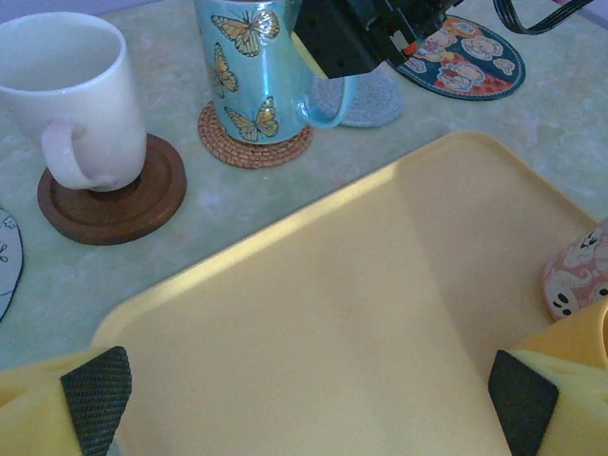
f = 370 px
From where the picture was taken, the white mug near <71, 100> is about 8.0 in away.
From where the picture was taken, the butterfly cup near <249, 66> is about 10.2 in away.
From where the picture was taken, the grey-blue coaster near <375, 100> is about 15.2 in away.
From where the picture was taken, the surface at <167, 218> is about 11.3 in away.
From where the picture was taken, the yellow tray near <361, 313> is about 10.2 in away.
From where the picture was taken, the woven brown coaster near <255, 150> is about 13.1 in away.
